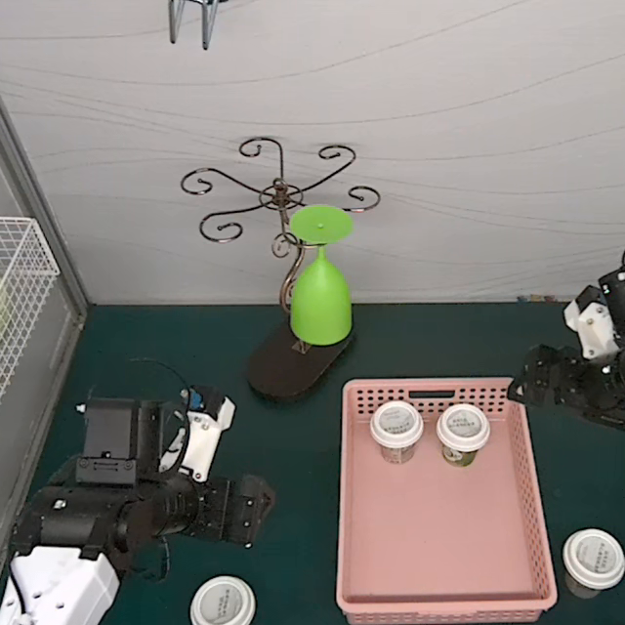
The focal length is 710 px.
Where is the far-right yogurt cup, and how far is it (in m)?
(463, 428), 0.997 m
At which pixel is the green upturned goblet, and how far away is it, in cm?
(317, 321), 93.2 cm
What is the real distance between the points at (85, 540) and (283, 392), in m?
0.59
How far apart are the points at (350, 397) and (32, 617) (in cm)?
58.5
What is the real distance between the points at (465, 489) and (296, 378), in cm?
31.7
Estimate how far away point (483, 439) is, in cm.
97.7
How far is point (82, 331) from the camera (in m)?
1.21
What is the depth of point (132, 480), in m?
0.59
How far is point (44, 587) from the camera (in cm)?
48.7
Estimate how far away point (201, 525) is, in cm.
69.2
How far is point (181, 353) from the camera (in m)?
1.16
